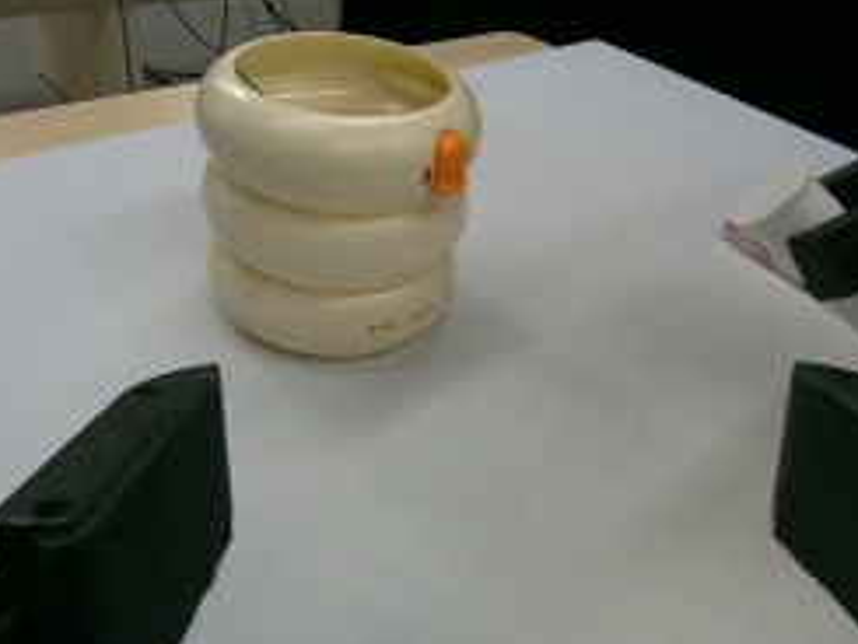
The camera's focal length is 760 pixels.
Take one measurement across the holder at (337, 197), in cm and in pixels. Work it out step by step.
True size ≈ 13.0 cm
Opposite edges: (339, 33), (339, 358)
Apparent size = 358 − 33 = 325 px
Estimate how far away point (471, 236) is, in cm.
39.0
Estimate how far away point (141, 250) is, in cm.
34.2
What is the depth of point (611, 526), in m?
0.257
